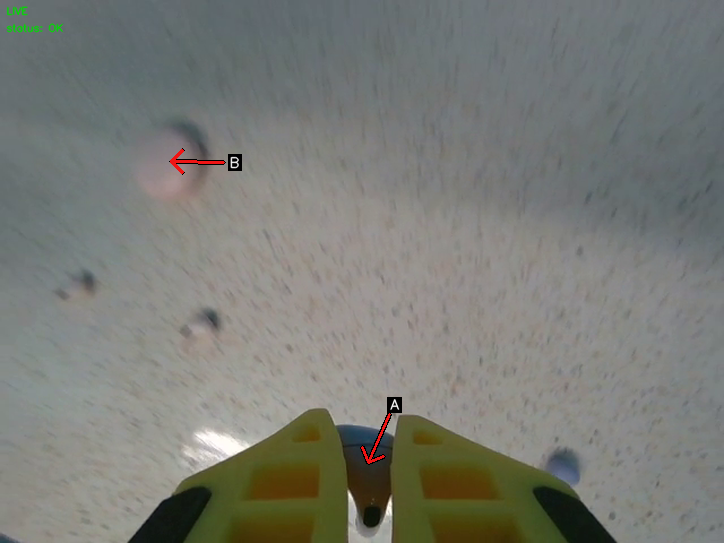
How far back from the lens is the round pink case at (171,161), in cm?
29
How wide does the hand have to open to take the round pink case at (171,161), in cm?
5
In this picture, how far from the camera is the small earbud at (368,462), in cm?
9
